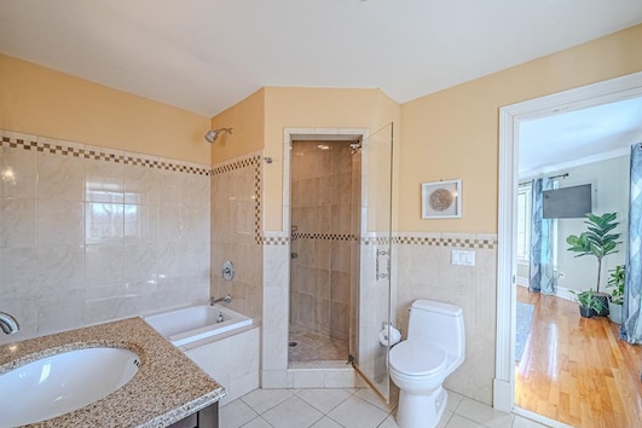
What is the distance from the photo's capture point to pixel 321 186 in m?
3.16

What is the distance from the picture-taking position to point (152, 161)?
250cm

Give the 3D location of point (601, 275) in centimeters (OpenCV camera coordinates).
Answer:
(405, 89, 404)

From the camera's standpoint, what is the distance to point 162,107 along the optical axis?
8.45 ft

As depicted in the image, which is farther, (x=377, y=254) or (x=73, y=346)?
(x=377, y=254)

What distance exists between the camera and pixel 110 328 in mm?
1224

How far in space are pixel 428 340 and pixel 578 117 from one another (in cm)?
269

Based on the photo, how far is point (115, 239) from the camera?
226cm

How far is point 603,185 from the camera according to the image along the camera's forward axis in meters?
4.15

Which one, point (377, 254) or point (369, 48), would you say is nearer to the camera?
point (369, 48)

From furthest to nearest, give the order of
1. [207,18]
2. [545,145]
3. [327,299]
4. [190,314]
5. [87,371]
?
1. [545,145]
2. [327,299]
3. [190,314]
4. [207,18]
5. [87,371]

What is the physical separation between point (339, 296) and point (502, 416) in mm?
1575

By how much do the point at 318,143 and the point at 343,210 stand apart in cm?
79

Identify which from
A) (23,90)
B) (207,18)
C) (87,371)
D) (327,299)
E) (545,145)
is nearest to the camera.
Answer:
(87,371)

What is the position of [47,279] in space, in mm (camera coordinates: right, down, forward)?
(-1921, 469, 1961)

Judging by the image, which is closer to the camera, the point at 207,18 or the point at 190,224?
the point at 207,18

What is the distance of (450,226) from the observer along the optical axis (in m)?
2.17

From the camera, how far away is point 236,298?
2.45 metres

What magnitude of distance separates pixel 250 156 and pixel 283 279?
3.45 ft

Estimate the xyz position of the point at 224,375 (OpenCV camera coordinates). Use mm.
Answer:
(-692, 1162, 1967)

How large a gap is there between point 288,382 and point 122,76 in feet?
8.65

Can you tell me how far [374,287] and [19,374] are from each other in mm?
1912

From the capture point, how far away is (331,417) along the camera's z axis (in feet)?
5.91
